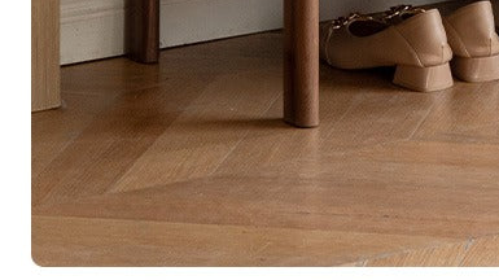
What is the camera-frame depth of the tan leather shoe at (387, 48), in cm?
402.5
